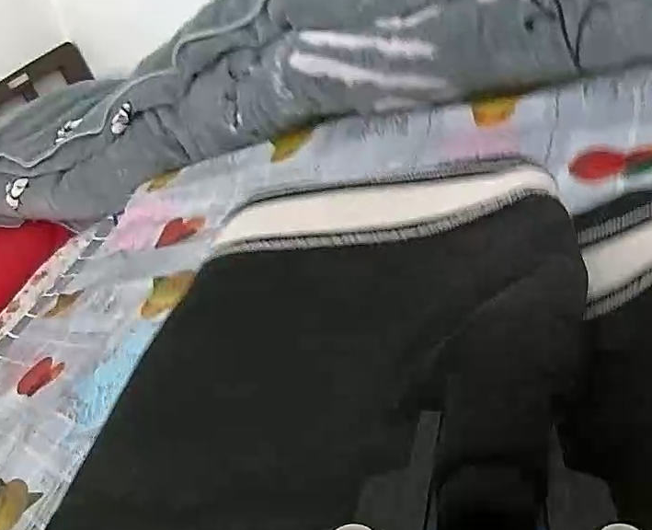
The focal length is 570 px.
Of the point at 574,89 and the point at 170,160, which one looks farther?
the point at 170,160

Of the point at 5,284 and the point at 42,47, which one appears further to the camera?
the point at 42,47

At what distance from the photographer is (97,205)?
878mm

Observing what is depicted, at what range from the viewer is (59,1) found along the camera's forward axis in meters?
1.208

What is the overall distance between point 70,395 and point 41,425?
36 millimetres

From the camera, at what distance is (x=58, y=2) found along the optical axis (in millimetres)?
1208

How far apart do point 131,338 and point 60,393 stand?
82mm

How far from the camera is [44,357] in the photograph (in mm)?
534

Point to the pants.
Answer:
(311, 395)

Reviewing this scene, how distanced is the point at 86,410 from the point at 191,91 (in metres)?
0.501

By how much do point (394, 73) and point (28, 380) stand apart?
459mm

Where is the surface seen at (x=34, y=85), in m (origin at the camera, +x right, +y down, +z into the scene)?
(-0.730, -0.417, 1.197)

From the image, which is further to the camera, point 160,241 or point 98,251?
point 98,251

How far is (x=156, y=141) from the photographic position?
815 millimetres

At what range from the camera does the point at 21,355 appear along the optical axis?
23.02 inches

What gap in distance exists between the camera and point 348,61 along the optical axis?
0.524 meters

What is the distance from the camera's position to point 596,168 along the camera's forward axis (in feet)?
1.150

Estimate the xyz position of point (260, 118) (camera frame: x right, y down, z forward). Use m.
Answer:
(-0.083, -0.171, 0.658)
